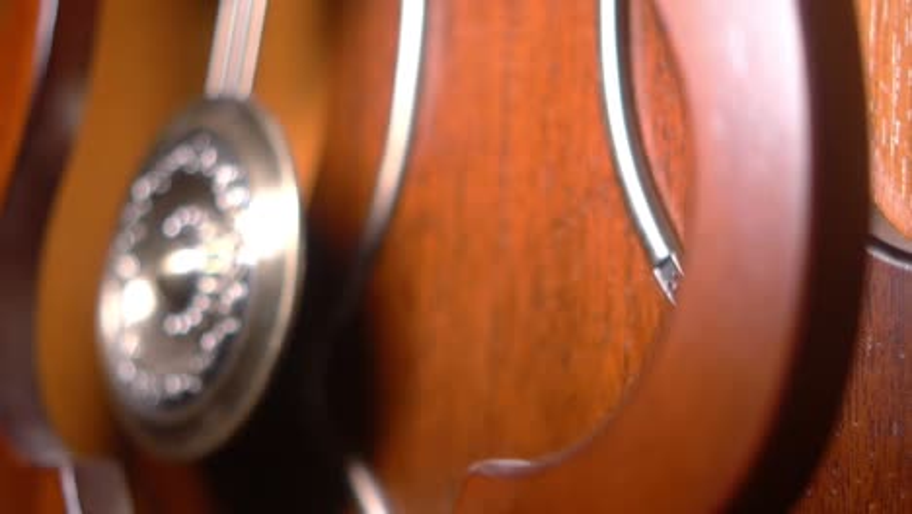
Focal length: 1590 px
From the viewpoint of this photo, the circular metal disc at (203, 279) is 32.6 centimetres away.
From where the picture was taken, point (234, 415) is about 30.8 centimetres away.
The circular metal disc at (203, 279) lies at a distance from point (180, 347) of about 1.5 centimetres.
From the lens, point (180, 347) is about 32.8 centimetres away.
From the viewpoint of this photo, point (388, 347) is 32.8 centimetres away.
